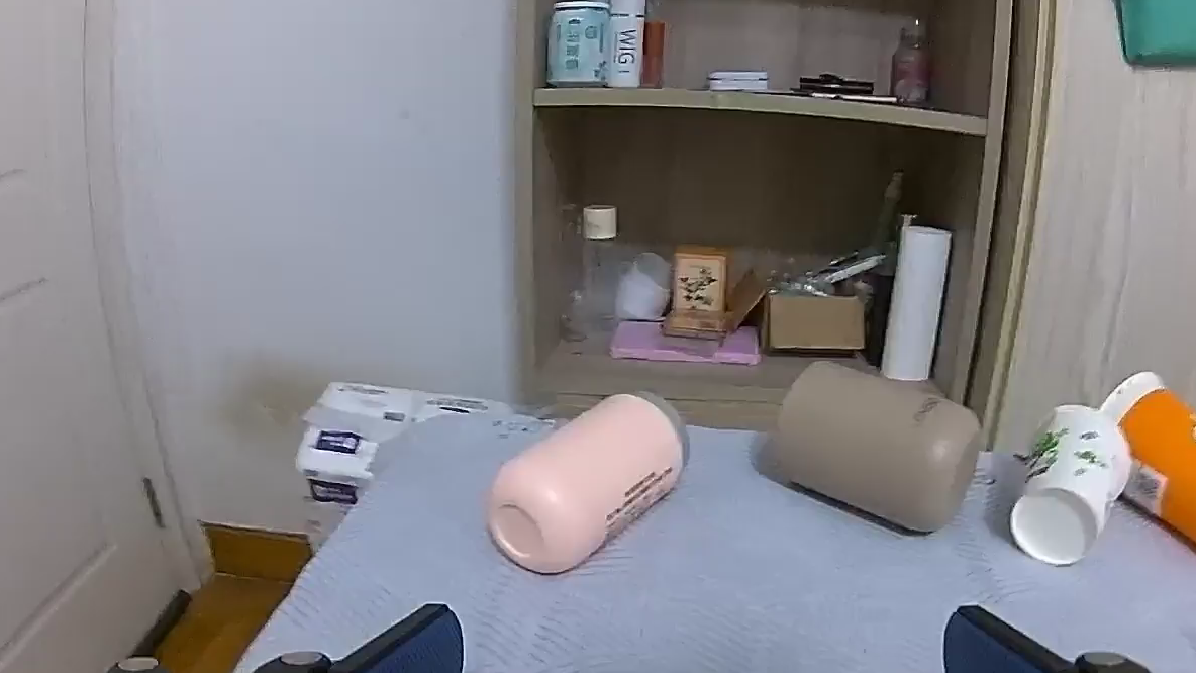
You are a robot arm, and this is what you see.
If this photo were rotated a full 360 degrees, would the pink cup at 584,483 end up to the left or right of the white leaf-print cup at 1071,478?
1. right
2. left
2
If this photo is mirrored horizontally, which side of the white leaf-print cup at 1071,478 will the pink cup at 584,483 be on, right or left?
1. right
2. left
1
